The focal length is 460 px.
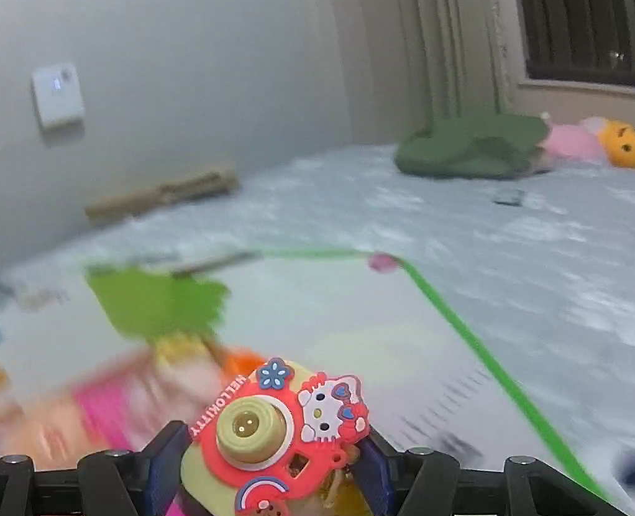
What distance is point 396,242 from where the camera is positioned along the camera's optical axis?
2.322 feet

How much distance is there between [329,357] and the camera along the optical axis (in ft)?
1.34

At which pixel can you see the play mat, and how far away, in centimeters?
(389, 342), 42.0 centimeters

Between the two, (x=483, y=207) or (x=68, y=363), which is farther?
(x=483, y=207)

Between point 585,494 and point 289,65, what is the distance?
1722 mm

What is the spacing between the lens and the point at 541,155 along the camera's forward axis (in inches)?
44.29

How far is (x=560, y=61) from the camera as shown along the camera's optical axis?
189.4cm

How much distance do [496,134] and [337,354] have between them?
2.815ft

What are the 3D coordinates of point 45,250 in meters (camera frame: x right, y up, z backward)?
(-0.732, 0.038, -1.108)

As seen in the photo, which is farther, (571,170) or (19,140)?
(571,170)

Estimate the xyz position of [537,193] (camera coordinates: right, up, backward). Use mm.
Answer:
(475, 149, -916)

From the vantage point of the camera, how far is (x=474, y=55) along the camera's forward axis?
2016 millimetres

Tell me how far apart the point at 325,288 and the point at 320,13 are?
152.2cm

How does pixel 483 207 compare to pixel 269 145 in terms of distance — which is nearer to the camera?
pixel 483 207

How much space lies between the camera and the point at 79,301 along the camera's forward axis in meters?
0.52

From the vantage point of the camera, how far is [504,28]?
1950 millimetres

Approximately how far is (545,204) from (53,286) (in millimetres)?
877

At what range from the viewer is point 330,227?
0.82 m
